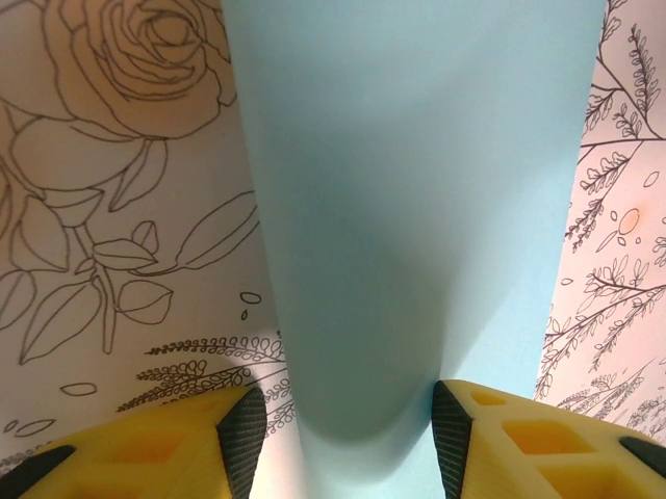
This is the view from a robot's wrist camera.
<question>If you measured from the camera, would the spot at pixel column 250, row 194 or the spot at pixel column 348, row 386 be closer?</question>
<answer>spot at pixel column 250, row 194</answer>
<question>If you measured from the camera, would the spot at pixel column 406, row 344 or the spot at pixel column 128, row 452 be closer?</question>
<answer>spot at pixel column 128, row 452</answer>
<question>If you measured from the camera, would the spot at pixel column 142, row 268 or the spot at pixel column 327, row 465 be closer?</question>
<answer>spot at pixel column 142, row 268</answer>
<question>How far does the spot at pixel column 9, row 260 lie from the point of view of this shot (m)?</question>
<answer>0.061</answer>
